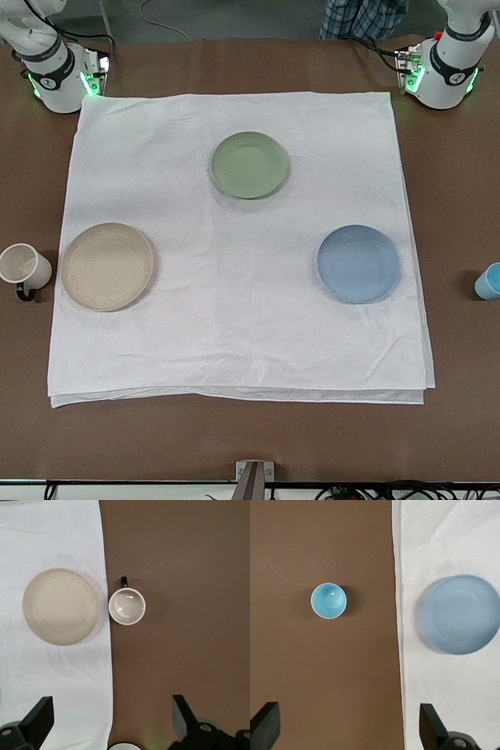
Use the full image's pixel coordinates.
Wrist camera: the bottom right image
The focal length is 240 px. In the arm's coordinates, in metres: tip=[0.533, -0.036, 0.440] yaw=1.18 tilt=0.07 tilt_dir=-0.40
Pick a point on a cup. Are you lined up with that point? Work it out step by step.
Cup: pixel (328, 601)
Going straight down, the gripper lands at: (360, 625)
Gap right in the image ≈ -0.076 m
Gap up in the image ≈ 0.063 m
Image right, in the arm's axes = (cos(yaw), sin(yaw)) = (cos(1.18), sin(1.18)) = (0.381, 0.925)
Image up, in the arm's axes = (-sin(yaw), cos(yaw)) = (-0.925, 0.381)
Move = gap right × image right + gap up × image up = -0.076 × (0.381, 0.925) + 0.063 × (-0.925, 0.381) = (-0.087, -0.046) m
Goal = tip + move = (0.533, -0.036) + (-0.087, -0.046) = (0.446, -0.082) m
Length of the move = √((-0.087)² + (-0.046)²) = 0.098 m
Lined up (within 0.02 m)? 0.098 ≥ 0.02, so no
